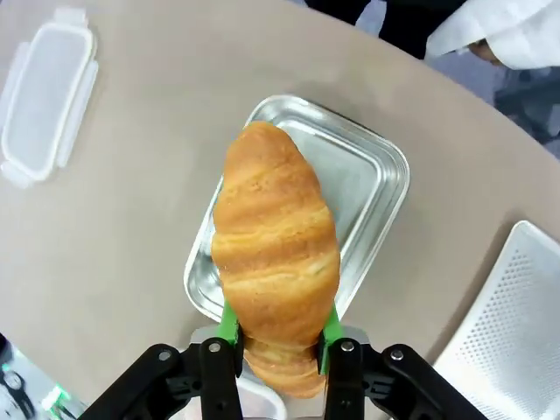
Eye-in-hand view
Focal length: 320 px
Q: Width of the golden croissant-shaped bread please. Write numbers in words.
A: Five centimetres.
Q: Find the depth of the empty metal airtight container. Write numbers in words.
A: Twenty-seven centimetres.
